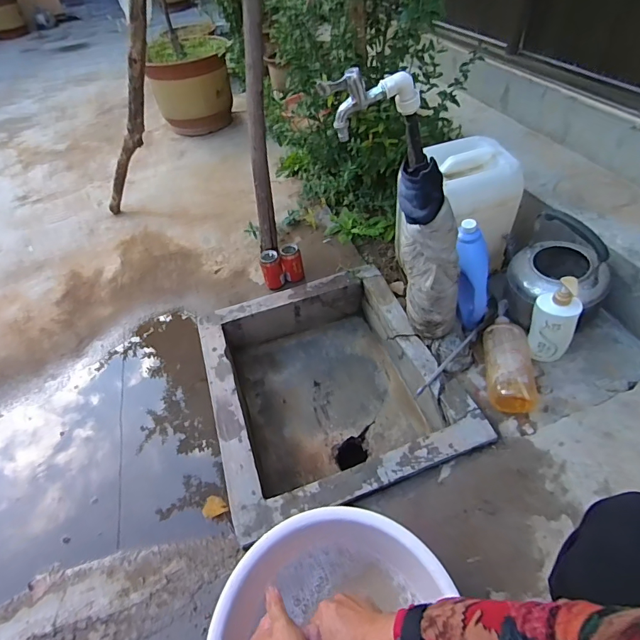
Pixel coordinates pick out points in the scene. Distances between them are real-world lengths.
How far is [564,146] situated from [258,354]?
1.282 m

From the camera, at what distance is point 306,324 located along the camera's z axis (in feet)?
4.361

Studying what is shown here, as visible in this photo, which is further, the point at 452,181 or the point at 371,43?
the point at 371,43

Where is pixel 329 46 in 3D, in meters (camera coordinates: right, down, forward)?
(0.030, -0.890, 1.323)

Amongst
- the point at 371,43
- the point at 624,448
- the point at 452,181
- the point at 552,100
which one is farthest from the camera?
the point at 371,43

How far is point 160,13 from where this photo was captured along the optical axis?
6.707 feet

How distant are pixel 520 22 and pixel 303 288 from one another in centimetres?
129.6

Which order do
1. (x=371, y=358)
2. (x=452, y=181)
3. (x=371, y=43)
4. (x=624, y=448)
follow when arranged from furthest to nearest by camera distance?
(x=371, y=43) → (x=371, y=358) → (x=452, y=181) → (x=624, y=448)

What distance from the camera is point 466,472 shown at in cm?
84.1

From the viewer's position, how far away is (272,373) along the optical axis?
1.238m

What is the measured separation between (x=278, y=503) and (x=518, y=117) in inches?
64.89

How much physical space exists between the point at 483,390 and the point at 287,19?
1.200 meters

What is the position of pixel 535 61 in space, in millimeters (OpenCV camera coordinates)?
(801, -959, 1509)

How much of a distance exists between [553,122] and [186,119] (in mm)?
1837

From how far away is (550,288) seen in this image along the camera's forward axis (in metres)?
0.978

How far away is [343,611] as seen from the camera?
50.2cm

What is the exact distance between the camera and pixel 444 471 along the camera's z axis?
84.7cm

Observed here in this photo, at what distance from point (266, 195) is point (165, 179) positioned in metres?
0.986

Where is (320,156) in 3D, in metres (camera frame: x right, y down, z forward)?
(0.004, -0.648, 1.611)

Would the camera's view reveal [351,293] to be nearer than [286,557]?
No

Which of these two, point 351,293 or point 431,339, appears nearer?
point 431,339

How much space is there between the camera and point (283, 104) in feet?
4.826

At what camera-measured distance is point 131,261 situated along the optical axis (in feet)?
5.011
